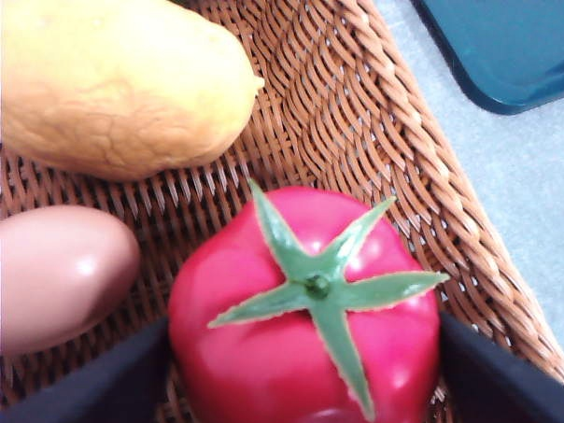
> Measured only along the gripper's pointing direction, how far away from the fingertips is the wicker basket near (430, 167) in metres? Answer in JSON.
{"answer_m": 0.03}
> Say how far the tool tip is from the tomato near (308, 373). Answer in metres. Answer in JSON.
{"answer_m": 0.03}
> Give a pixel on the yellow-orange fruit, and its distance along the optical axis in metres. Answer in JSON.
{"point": [112, 84], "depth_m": 0.13}
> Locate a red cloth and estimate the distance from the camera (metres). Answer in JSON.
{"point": null, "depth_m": null}
